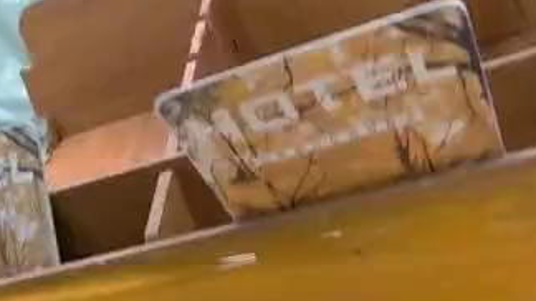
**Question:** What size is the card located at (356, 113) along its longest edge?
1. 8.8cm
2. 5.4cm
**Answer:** 2

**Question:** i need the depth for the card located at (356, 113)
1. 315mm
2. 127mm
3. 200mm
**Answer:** 2

